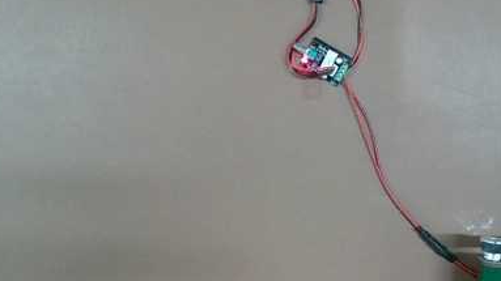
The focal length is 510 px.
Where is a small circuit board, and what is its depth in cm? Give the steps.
Pixel: (319, 55)
Edge pixels: (304, 49), (344, 72)
Span in the image = sqrt((344 - 304)^2 + (72 - 49)^2) = 46 px
Real span: about 5.0 cm
Distance from the camera = focal length * real span / span in the image = 510 * 5.0 / 46 = 55.4 cm
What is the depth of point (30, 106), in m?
0.564
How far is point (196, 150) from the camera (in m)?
0.575
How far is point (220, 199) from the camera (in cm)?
58.3
